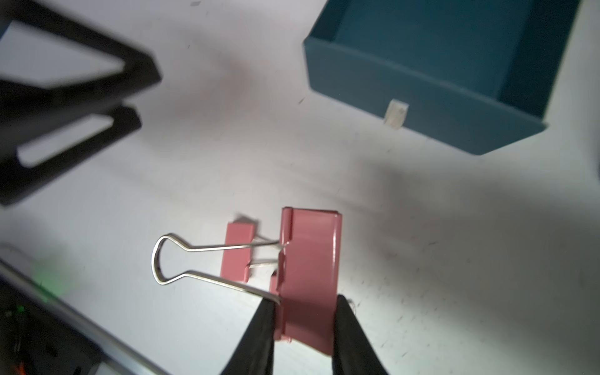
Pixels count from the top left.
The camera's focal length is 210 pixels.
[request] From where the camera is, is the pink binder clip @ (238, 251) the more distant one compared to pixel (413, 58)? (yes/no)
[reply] No
